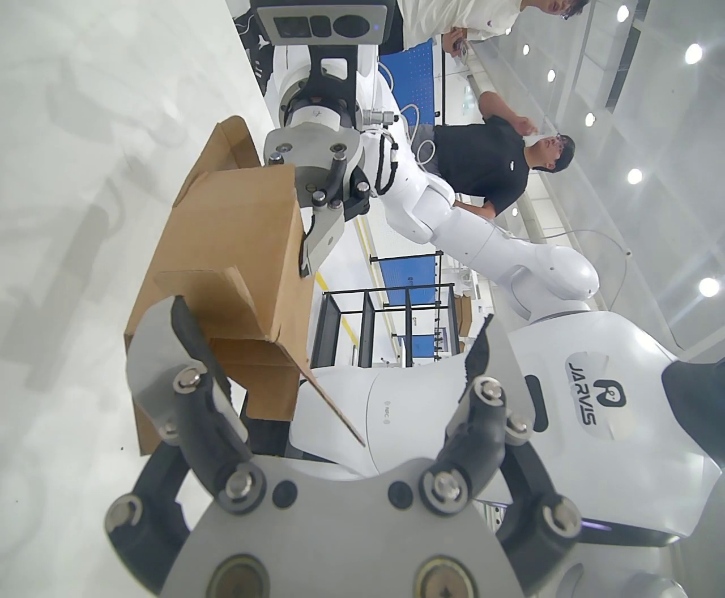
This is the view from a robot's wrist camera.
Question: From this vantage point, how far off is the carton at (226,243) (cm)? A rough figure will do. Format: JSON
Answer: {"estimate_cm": 14}

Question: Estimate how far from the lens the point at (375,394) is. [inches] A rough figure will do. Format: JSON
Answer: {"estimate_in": 19}

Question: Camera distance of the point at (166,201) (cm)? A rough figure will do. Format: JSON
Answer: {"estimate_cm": 29}

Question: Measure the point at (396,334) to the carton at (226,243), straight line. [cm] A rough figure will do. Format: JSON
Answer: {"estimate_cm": 411}

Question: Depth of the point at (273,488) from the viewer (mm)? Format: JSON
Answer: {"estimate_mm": 57}

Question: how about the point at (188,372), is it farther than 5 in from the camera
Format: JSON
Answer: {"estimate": false}

